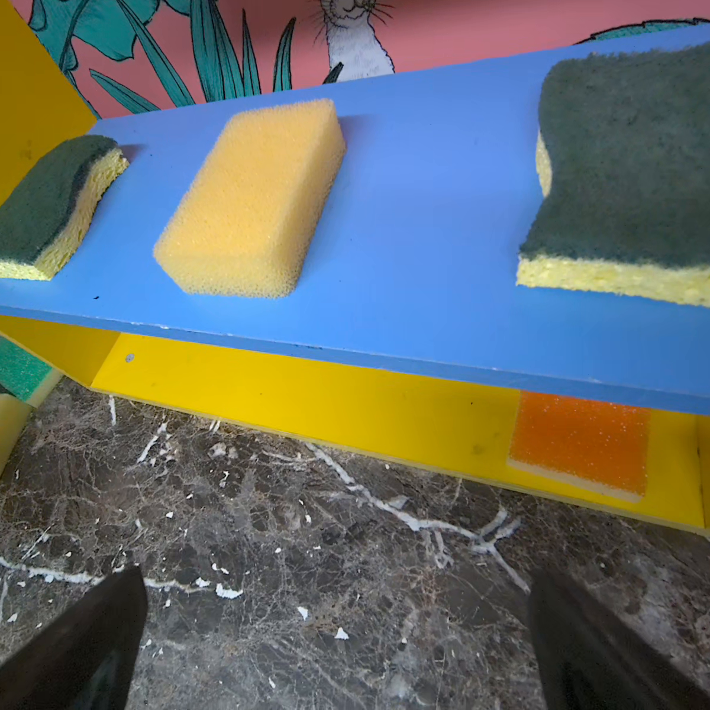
(1) Is it false that the yellow sponge at pixel (x=234, y=242) sits left of the photo's centre?
1) no 2) yes
Solution: 1)
(2) Using top-left origin pixel coordinates, which of the orange sponge at pixel (x=577, y=439) or the yellow sponge at pixel (x=234, y=242) has the minimum vertical coordinate?
1) the yellow sponge 2) the orange sponge
Solution: 1)
(3) For a vector drawn from the yellow sponge at pixel (x=234, y=242) to the orange sponge at pixel (x=577, y=439) in image coordinates, does its horizontal component point left or right?
1) right 2) left
Solution: 1)
(4) After rotating the image 180 degrees, would the yellow sponge at pixel (x=234, y=242) be shown lower than the orange sponge at pixel (x=577, y=439)?
1) no 2) yes
Solution: 2)
